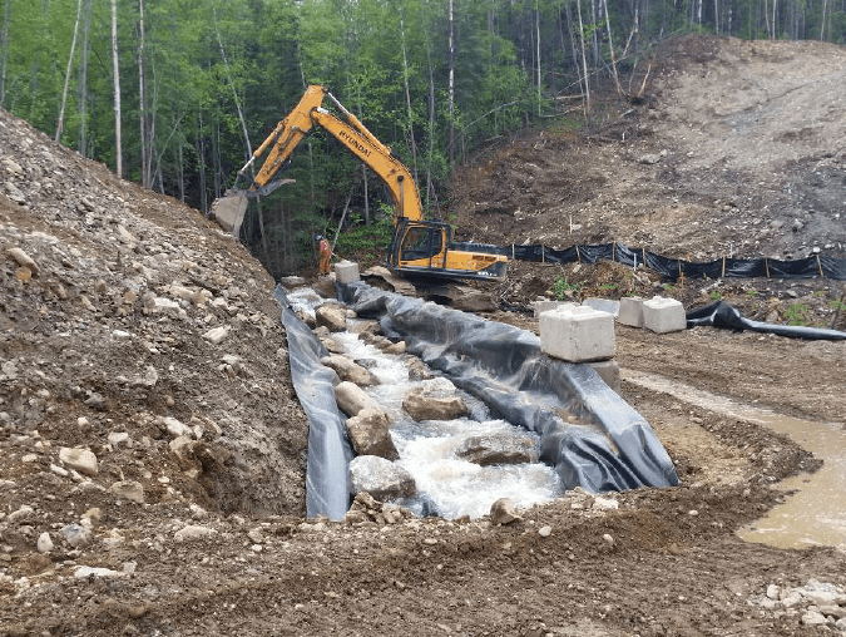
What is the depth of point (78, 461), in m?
4.672
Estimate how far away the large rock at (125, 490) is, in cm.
460.9
